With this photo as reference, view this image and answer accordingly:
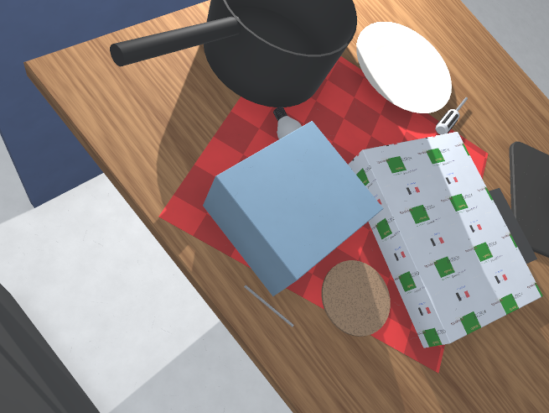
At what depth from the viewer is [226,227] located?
52.8 cm

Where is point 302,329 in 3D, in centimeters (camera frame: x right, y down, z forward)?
(3.5, 15.2, 52.7)

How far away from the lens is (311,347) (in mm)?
521

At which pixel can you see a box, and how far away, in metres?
(290, 206), 0.492 metres

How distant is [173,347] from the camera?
1.272 meters

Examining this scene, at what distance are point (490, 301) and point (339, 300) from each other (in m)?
0.210

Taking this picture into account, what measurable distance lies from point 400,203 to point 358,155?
0.091m

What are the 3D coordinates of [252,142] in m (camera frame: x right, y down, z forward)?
(-0.030, -0.090, 0.612)

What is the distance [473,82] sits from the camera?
833mm

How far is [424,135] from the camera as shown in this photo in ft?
2.393

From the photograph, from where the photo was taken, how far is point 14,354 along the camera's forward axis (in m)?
0.454

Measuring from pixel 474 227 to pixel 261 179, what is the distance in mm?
332

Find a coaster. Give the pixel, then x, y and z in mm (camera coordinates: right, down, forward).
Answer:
[355,298], at (108, 122, 561)

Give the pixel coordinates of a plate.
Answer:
(403, 67)

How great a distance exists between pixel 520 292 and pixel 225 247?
0.419m

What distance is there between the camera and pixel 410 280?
0.564 m

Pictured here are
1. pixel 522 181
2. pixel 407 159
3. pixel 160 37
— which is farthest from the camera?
pixel 522 181

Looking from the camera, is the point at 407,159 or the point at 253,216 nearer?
the point at 253,216

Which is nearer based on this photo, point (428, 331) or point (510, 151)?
point (428, 331)

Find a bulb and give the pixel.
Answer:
(285,122)

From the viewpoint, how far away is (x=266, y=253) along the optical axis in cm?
48.1
